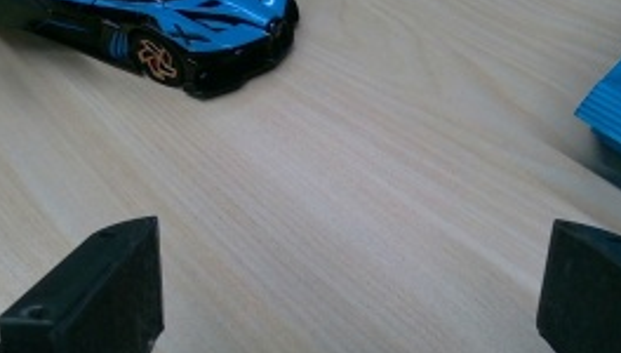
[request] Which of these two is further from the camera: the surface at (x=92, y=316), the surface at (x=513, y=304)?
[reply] surface at (x=513, y=304)
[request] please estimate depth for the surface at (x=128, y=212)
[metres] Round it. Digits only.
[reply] 0.15
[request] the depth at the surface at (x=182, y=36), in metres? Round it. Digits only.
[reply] 0.18
